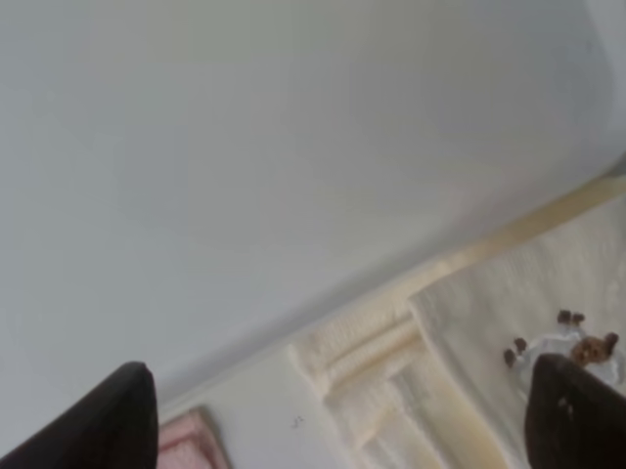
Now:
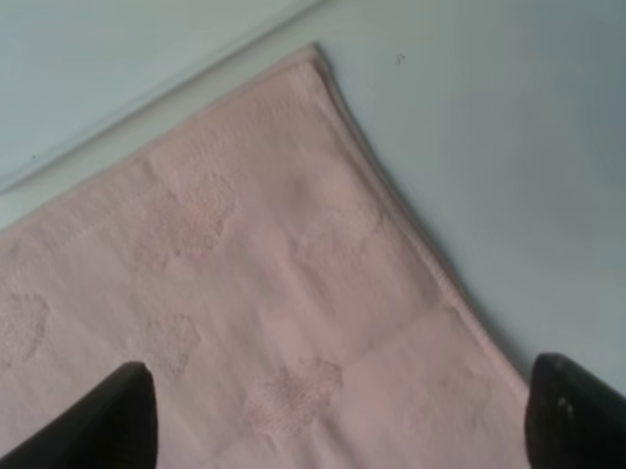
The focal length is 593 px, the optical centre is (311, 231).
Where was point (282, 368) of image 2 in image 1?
out of view
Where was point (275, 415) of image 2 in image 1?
out of view
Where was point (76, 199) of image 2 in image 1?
out of view
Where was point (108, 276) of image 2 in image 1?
out of view
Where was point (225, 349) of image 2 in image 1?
out of view
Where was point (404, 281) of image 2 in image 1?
out of view
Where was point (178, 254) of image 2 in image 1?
out of view
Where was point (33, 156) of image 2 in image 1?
out of view
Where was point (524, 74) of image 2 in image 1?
[416, 433]
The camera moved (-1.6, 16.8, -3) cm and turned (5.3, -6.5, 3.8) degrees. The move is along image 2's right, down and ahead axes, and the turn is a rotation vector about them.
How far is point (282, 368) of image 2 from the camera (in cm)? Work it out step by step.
In image 1: out of view, so can't triangulate
Depth by eye: about 25.7 cm
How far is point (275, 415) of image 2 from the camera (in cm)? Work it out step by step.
In image 1: out of view, so can't triangulate
Depth by eye: about 25.7 cm
